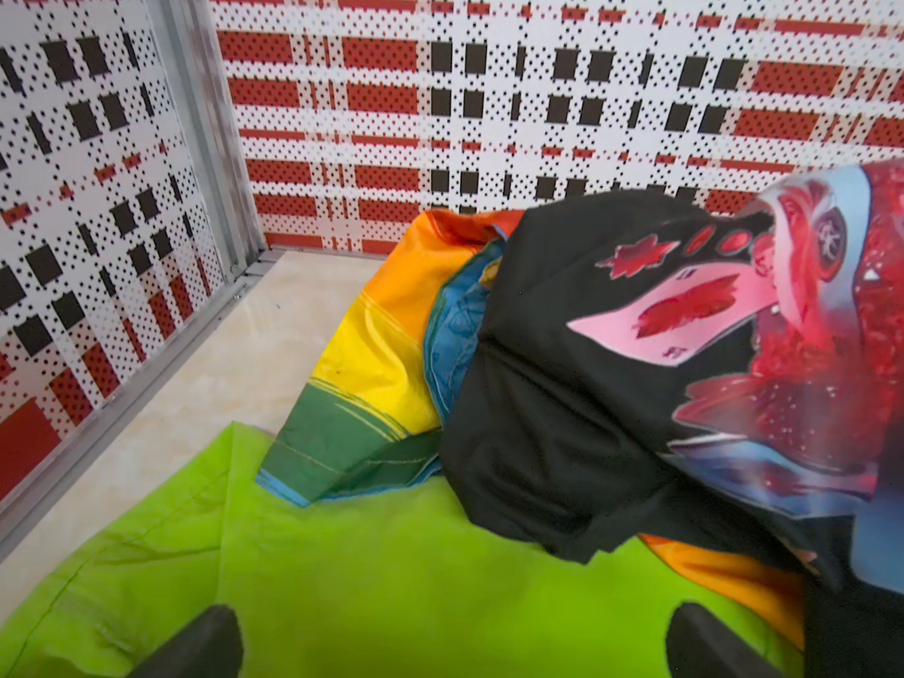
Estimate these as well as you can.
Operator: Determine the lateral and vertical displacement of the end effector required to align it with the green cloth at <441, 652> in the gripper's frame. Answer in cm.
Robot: left by 0.3; down by 7.9
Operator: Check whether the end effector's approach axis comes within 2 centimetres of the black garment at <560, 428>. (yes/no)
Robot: no
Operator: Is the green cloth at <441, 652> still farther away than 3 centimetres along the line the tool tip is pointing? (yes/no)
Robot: yes
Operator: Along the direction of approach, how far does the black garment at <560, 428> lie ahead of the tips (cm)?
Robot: 8.1
